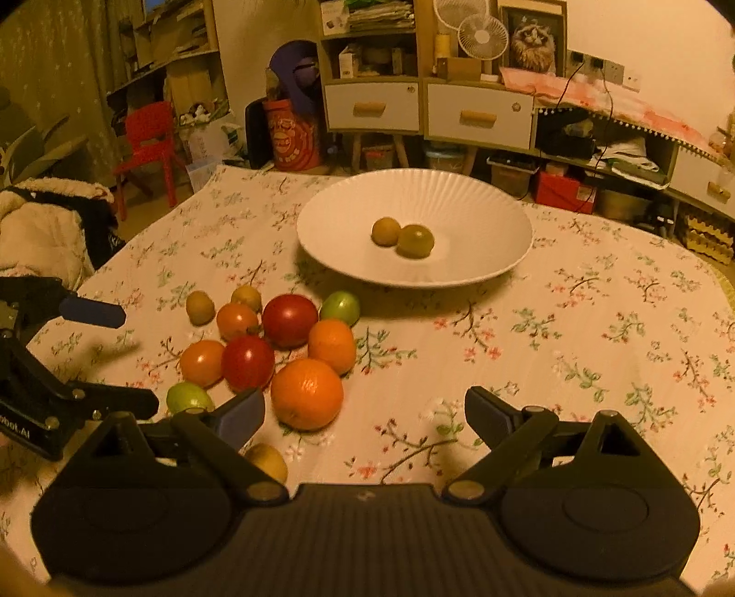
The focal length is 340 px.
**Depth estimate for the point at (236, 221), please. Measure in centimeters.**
around 39 cm

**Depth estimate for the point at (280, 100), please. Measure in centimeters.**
around 121 cm

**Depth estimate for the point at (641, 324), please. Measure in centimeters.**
around 22 cm

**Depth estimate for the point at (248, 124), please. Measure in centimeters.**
around 125 cm

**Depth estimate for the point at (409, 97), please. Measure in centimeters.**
around 101 cm

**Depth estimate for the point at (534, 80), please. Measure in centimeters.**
around 83 cm

